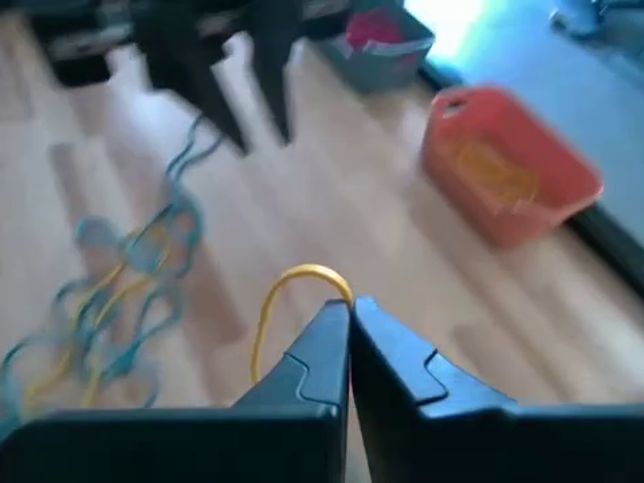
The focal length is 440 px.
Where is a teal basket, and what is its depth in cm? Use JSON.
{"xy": [376, 67], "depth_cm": 45.5}
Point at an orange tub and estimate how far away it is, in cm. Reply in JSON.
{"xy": [519, 181], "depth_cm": 43.5}
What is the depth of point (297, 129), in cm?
43.8
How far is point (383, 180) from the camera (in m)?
0.415
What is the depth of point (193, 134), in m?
0.409
